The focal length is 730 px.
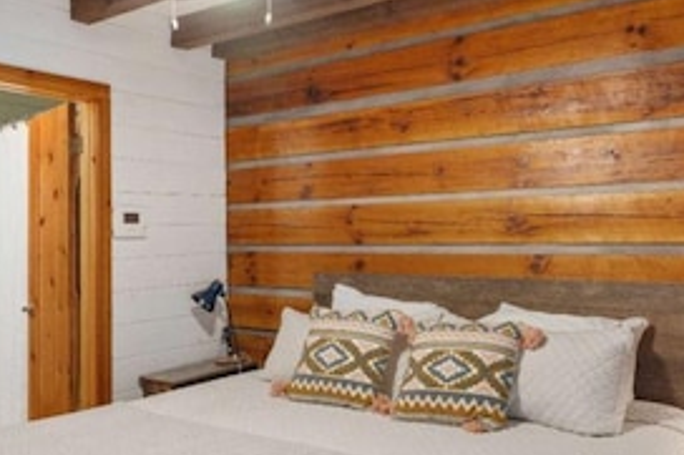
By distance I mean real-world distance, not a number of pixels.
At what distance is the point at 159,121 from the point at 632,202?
7.86 ft

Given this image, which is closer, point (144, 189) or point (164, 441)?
point (164, 441)

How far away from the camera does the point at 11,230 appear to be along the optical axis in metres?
4.33

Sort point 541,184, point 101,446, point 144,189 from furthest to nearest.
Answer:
point 144,189
point 541,184
point 101,446

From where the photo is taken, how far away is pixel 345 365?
2824 mm

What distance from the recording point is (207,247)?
4.20 metres

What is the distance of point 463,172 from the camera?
133 inches

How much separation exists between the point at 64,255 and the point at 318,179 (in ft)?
4.68

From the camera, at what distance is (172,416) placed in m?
2.62

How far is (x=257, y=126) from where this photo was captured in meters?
4.16

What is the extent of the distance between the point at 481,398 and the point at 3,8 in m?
2.60

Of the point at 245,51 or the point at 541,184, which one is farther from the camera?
the point at 245,51

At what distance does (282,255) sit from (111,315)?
0.97 m

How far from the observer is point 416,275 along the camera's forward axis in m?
3.49

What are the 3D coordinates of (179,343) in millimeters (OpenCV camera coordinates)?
(-902, 645, 4013)

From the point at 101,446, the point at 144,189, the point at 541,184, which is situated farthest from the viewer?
the point at 144,189

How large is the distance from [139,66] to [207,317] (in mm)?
1439

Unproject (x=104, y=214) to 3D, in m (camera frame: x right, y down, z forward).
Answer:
(-1.19, -0.06, 3.64)

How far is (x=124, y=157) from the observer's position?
12.2 feet

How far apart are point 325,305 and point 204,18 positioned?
1.59 metres

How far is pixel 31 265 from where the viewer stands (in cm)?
423

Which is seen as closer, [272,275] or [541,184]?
[541,184]

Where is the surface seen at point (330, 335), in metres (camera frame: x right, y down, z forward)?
(-0.05, 0.44, 2.94)
